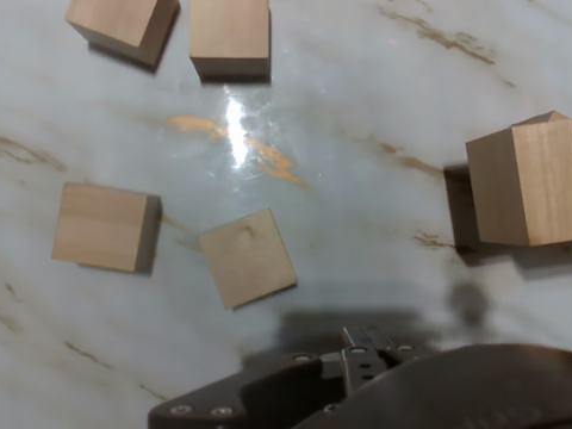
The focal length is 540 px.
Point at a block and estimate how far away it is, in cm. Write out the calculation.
Pixel: (242, 246)
Edge pixels: (233, 223), (261, 297)
Apparent span = √((261 − 233)² + (297 − 223)²) = 79 px
True span ≈ 4.9 cm
Distance = focal length × true span / apparent span = 540 × 4.9 / 79 = 33.5 cm
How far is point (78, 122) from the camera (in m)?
0.377
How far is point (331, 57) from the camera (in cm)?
38.0
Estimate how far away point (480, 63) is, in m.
0.382
